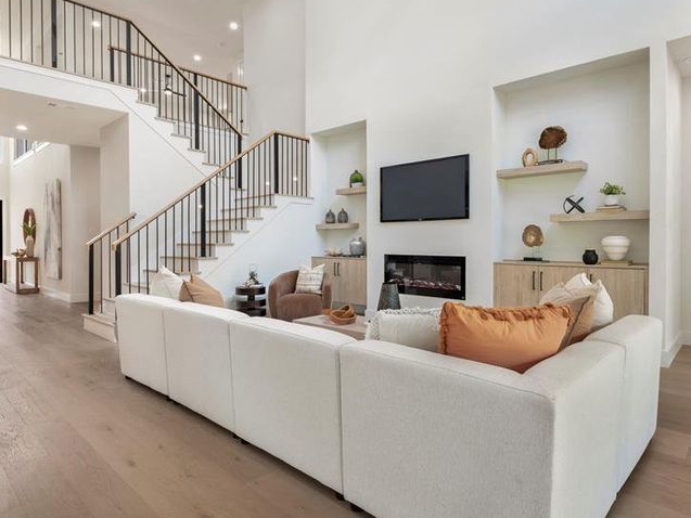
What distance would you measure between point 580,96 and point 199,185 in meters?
4.68

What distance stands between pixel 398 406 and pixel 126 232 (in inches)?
236

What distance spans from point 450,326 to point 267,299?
4.50 m

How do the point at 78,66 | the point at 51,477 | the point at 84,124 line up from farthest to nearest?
the point at 78,66 → the point at 84,124 → the point at 51,477

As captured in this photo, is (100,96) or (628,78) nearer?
(628,78)

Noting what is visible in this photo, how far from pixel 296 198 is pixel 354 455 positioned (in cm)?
523

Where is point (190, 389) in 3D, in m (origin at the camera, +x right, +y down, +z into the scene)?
(-0.97, 0.82, 2.80)

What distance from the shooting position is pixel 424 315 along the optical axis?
1.87m

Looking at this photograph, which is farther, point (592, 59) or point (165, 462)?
point (592, 59)

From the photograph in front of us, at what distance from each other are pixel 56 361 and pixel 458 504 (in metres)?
4.05

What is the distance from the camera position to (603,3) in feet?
13.6

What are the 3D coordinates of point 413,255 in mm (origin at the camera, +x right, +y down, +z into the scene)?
(893, -58, 5718)

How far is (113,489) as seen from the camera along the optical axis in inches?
80.4

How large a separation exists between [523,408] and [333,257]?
5466 mm

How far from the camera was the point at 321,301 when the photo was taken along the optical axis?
5.43 meters

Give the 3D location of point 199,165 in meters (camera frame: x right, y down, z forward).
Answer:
(-2.39, -1.54, 7.15)

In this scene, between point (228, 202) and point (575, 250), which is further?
point (228, 202)

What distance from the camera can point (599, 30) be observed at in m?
4.18

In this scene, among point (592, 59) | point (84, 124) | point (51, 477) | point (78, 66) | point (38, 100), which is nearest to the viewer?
point (51, 477)

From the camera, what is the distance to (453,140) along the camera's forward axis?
5306 mm

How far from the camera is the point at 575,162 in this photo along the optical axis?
459cm

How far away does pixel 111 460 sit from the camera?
2.30m

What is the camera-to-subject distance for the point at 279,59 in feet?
25.9
